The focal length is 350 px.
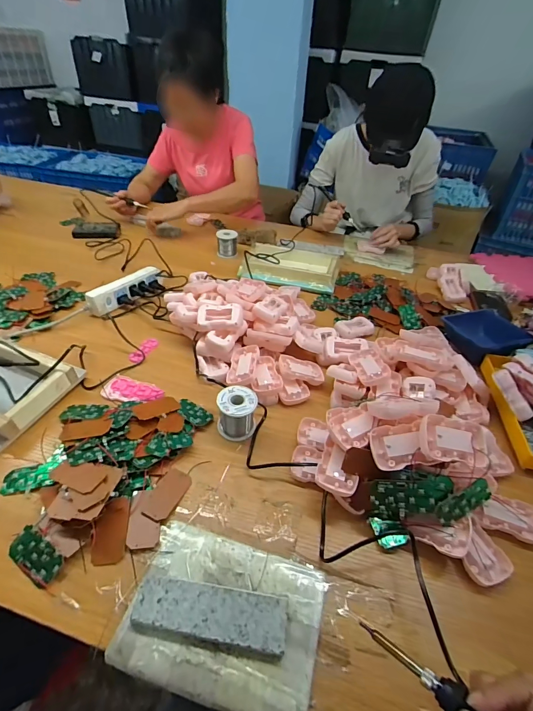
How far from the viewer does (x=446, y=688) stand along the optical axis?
265mm

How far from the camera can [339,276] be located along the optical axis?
964 mm

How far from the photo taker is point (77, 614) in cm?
37.1

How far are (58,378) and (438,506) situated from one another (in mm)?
591

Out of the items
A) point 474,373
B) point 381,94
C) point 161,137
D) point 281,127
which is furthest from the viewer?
point 281,127

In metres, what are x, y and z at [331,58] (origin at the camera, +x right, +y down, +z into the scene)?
(0.400, -1.821, 2.138)

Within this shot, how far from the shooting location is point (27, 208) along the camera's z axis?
1202mm

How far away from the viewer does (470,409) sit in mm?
602

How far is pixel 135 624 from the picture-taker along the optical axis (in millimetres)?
360

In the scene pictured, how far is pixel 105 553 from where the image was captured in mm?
418

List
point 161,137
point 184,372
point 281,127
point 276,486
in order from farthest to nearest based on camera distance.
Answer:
point 281,127 > point 161,137 > point 184,372 > point 276,486

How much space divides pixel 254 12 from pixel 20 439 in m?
2.382

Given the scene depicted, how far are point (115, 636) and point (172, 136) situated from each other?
1420 mm

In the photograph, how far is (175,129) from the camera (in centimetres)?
124.5

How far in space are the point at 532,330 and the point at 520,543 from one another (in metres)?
0.393

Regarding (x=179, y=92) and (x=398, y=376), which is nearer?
(x=398, y=376)

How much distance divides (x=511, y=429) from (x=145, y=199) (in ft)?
4.442

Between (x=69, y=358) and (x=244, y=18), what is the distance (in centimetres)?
222.2

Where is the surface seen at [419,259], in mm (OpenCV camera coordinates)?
(458, -288, 1040)

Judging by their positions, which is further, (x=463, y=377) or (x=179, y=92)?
(x=179, y=92)

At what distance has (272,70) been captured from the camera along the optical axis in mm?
1986

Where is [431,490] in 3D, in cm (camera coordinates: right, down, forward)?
(20.6, 16.9, 43.4)

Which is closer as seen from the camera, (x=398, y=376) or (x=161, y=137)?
(x=398, y=376)
